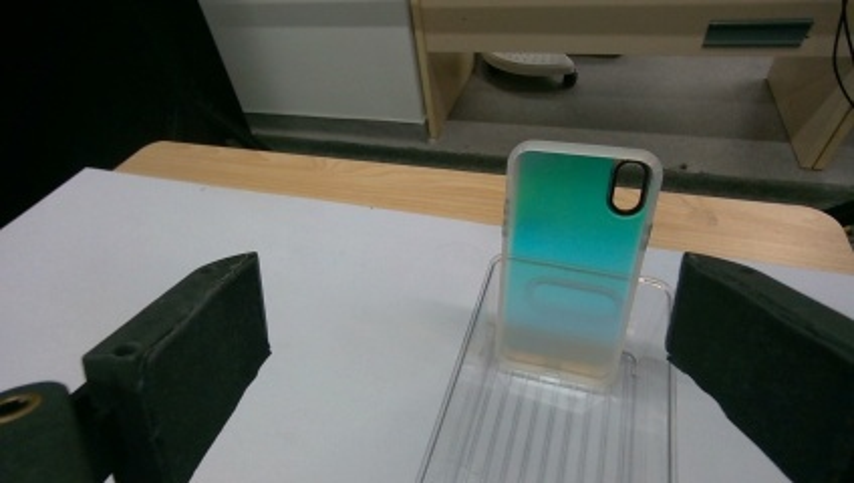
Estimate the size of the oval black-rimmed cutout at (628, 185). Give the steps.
Actual span ~ 2.7 cm
Edge pixels: (624, 215), (633, 161)
Apparent span = sqrt((633 - 624)**2 + (215 - 161)**2) = 55 px
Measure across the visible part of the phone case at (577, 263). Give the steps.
Actual span ~ 7.1 cm
Edge pixels: (506, 258), (639, 269)
Apparent span = sqrt((639 - 506)**2 + (269 - 258)**2) = 133 px
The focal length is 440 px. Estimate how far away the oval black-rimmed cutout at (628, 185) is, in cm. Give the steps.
Distance = focal length * actual span / apparent span = 440 * 2.7 / 55 = 21.6 cm
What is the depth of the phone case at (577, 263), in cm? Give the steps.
Distance = focal length * actual span / apparent span = 440 * 7.1 / 133 = 23.5 cm
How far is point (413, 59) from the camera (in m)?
1.44
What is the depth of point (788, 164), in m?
1.32
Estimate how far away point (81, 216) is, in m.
0.48
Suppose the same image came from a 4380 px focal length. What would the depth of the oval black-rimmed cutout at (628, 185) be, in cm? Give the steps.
Distance = focal length * actual span / apparent span = 4380 * 2.7 / 55 = 215.0 cm
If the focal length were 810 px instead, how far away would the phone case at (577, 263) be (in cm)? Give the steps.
Distance = focal length * actual span / apparent span = 810 * 7.1 / 133 = 43.2 cm
